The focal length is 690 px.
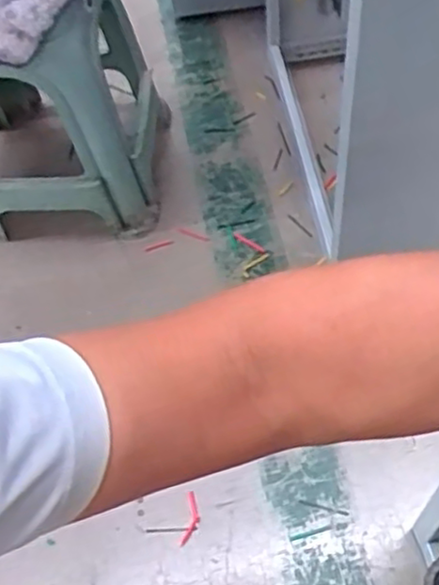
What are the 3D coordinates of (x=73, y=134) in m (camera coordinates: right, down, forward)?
(-0.268, -0.294, 1.340)

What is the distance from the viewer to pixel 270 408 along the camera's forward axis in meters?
0.324

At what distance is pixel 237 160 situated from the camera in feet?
5.053

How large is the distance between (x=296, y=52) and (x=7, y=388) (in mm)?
1532

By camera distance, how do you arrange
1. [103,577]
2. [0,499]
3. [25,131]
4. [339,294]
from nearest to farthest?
[0,499] → [339,294] → [103,577] → [25,131]

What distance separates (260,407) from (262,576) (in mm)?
857

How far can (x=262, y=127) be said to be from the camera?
1.571 metres

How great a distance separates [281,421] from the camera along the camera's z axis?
0.327m

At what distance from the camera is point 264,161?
59.94 inches

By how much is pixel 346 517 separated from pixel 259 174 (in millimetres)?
756

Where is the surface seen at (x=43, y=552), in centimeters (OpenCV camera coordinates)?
(-28.5, 42.7, 113.9)

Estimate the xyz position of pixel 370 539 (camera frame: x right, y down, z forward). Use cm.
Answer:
(24.7, 40.3, 108.1)

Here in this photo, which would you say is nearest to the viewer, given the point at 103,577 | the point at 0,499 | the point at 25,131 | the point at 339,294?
the point at 0,499

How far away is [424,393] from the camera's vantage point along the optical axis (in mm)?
307

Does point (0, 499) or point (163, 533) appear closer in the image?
point (0, 499)

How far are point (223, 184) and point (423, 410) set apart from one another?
1223mm

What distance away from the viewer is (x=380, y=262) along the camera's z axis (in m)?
0.318

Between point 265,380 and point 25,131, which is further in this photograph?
point 25,131

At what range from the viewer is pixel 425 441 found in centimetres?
113.0

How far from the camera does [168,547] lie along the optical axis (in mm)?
1124

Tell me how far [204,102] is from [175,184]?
0.873 ft

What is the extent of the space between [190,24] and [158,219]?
583mm

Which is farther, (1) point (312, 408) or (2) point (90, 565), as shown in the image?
(2) point (90, 565)
